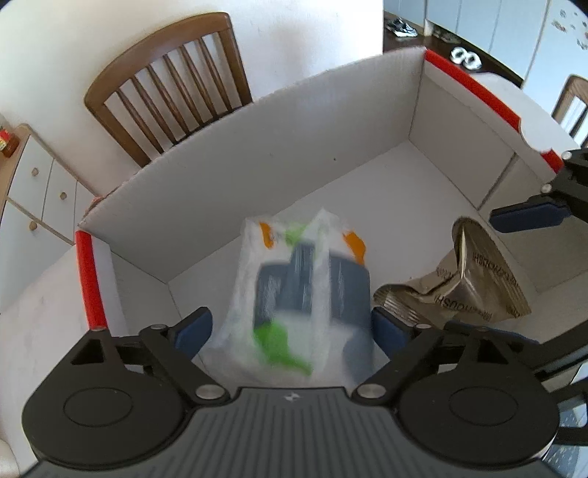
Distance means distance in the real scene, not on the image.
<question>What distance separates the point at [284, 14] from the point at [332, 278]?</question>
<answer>~909 mm</answer>
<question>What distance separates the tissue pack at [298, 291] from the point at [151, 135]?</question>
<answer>~803 mm</answer>
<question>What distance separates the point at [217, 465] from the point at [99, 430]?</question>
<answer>~27 mm</answer>
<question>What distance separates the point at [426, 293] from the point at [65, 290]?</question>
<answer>~367 mm</answer>
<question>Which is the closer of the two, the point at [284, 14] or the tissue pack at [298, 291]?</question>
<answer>the tissue pack at [298, 291]</answer>
